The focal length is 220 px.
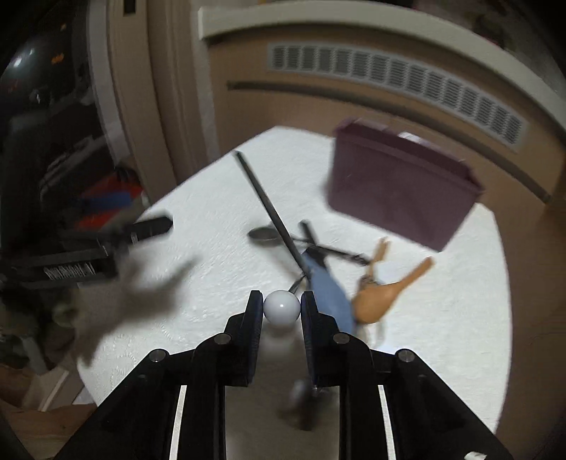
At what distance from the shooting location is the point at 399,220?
23.5 cm

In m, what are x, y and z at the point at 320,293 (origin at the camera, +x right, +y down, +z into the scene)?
(0.026, 0.037, 0.145)

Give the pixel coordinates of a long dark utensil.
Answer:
(269,205)

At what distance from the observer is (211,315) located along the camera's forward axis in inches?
7.19

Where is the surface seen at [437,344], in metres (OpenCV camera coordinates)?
(0.152, 0.102, 0.154)

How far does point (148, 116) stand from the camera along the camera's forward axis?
0.454m

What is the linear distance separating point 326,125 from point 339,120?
0.035 metres

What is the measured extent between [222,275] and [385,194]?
197mm

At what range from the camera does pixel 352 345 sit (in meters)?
0.072

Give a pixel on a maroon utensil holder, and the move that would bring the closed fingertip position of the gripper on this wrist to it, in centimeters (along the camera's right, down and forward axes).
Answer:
(400,183), offset (12.7, -9.7, 7.5)

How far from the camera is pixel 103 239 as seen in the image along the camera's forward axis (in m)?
0.096

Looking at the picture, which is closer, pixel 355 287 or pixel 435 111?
pixel 355 287

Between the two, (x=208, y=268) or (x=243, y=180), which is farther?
(x=243, y=180)

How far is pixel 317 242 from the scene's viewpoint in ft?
0.796

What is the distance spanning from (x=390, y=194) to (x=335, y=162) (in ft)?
0.236

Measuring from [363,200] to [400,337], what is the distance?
159 mm

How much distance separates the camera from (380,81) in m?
0.307

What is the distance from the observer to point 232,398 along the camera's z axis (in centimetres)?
13.3

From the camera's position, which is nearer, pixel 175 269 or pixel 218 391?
pixel 218 391
